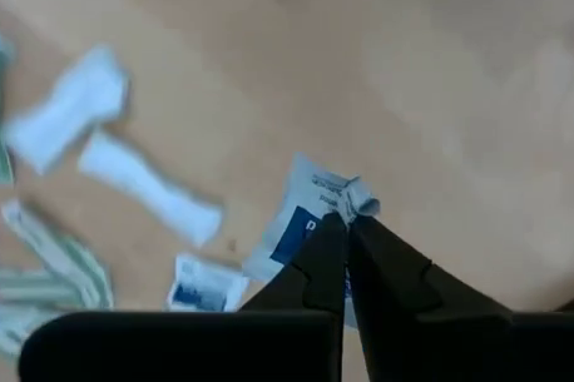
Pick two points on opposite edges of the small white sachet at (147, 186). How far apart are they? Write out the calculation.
Real span ≈ 8.9 cm
Edge pixels: (86, 146), (216, 231)
Apparent span = √((216 − 86)² + (231 − 146)²) = 155 px
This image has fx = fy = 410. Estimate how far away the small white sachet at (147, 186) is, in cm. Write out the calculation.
Depth = focal length × real span ÷ apparent span = 410 × 8.9 ÷ 155 = 23.5 cm
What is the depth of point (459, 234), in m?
0.248
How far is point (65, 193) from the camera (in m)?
0.244
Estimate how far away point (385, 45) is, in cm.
20.2
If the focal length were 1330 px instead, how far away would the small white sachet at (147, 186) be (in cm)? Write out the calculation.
Depth = focal length × real span ÷ apparent span = 1330 × 8.9 ÷ 155 = 76.4 cm
